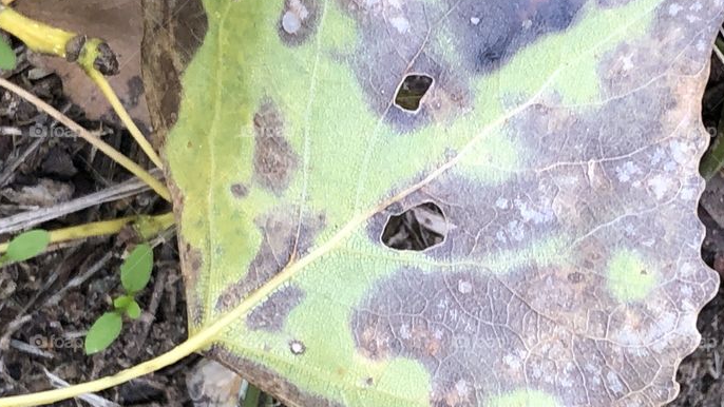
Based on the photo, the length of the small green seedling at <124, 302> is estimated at 1.3 cm.
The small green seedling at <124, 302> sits 15.1 cm from the camera.
